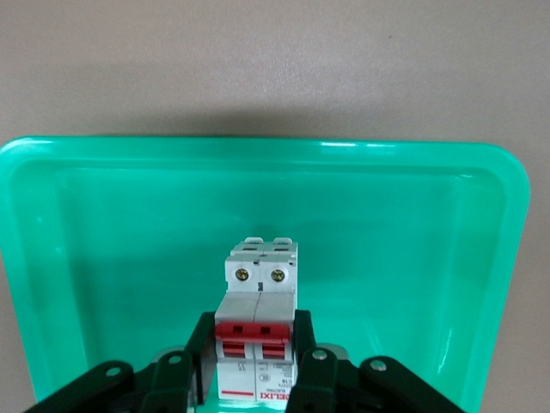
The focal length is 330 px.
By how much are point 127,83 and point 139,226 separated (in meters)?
0.096

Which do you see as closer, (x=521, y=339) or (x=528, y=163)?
(x=528, y=163)

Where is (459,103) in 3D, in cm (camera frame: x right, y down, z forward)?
(11.7, -6.7, 21.2)

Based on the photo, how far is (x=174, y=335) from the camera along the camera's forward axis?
0.263 meters

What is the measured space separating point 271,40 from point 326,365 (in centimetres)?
18.1

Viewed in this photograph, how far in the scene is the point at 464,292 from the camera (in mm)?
234

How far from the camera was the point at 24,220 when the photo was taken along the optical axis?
21.4 cm

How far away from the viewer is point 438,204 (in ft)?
0.753

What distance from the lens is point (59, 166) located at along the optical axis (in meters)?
0.220

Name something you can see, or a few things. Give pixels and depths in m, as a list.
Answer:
- circuit breaker [259, 330]: 0.142 m
- green tray [104, 233]: 0.239 m

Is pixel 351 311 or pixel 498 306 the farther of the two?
pixel 351 311

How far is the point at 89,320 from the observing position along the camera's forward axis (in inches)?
10.25

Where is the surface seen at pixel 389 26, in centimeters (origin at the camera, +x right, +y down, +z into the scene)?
(6.8, -11.0, 20.0)

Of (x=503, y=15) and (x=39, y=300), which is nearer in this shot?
(x=503, y=15)

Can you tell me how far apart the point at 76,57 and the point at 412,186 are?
9.20 inches

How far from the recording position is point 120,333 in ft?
0.864

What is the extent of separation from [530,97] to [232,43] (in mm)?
192

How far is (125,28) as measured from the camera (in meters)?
0.202
